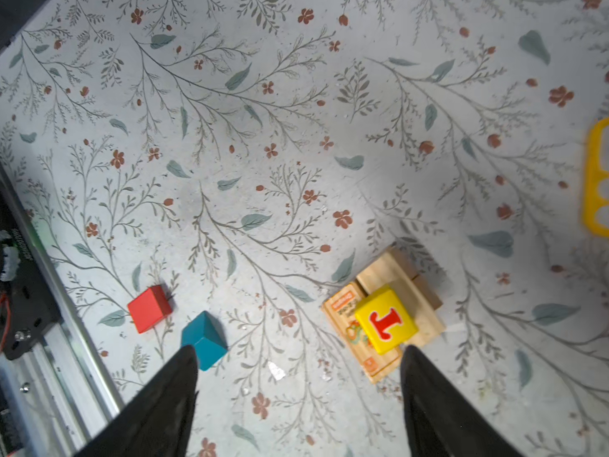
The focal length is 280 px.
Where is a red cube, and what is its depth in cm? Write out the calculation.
Location: (149, 308)
Edge pixels: (141, 293), (156, 323)
Apparent span = sqrt((156 - 141)^2 + (323 - 293)^2) = 34 px
Physical span ≈ 3.0 cm
Distance = focal length * physical span / apparent span = 280 * 3.0 / 34 = 24.7 cm
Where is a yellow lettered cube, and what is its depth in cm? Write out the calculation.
Location: (386, 318)
Edge pixels: (364, 333), (405, 307)
Apparent span = sqrt((405 - 364)^2 + (333 - 307)^2) = 49 px
Physical span ≈ 3.0 cm
Distance = focal length * physical span / apparent span = 280 * 3.0 / 49 = 17.1 cm
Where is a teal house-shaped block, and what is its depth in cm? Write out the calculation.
Location: (203, 340)
Edge pixels: (190, 322), (219, 358)
Apparent span = sqrt((219 - 190)^2 + (358 - 322)^2) = 46 px
Physical span ≈ 4.1 cm
Distance = focal length * physical span / apparent span = 280 * 4.1 / 46 = 25.0 cm
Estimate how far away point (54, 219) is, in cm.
32.1
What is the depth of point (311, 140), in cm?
26.9
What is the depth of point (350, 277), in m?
0.245
